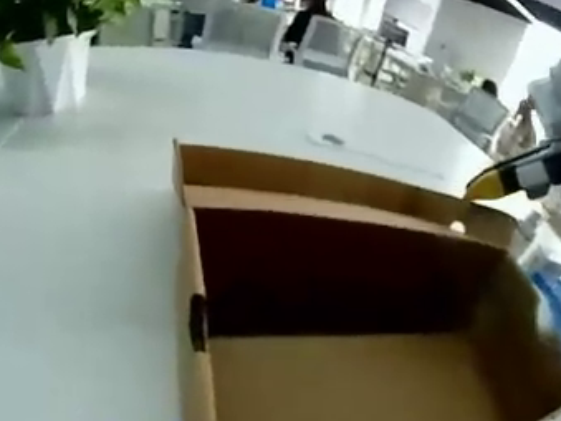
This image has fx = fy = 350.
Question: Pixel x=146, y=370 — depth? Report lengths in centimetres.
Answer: Close to 19.2 cm.

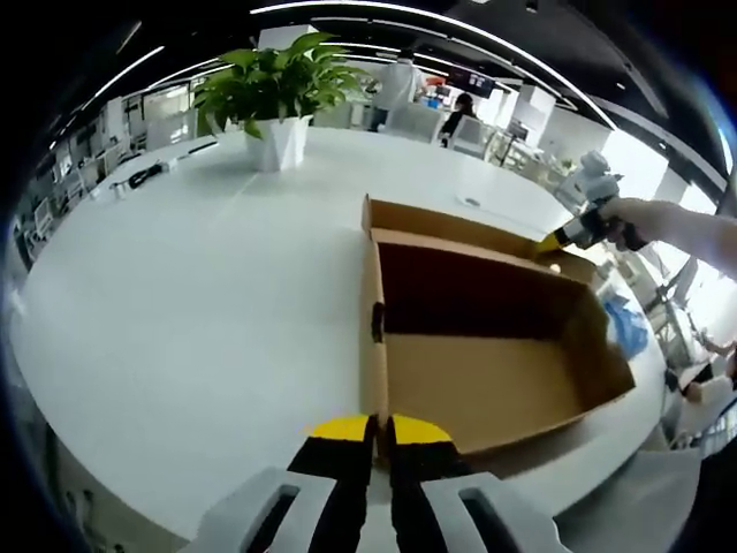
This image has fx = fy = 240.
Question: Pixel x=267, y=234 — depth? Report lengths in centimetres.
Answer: Close to 31.0 cm.

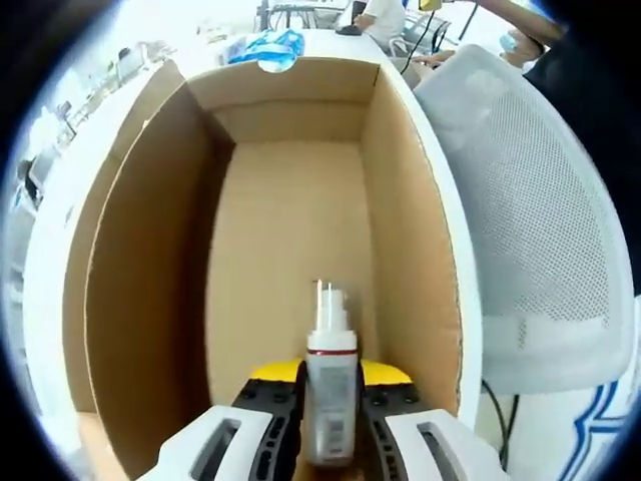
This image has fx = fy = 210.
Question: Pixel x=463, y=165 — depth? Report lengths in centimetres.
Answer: Close to 20.5 cm.

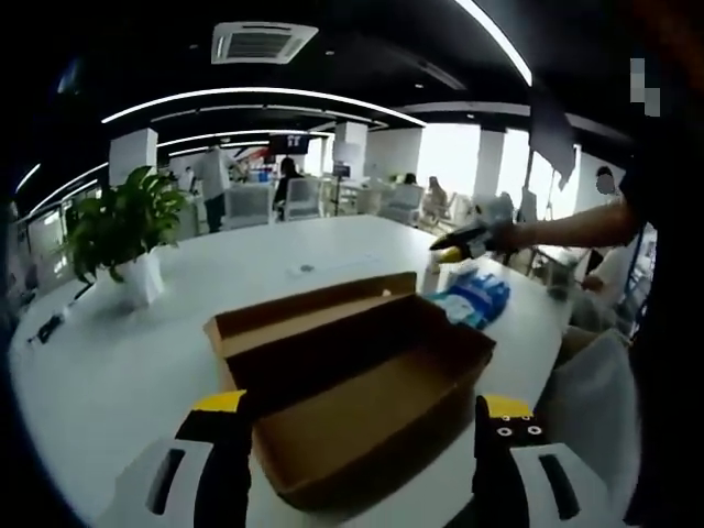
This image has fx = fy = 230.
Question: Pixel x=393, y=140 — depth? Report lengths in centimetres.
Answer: Close to 512.5 cm.

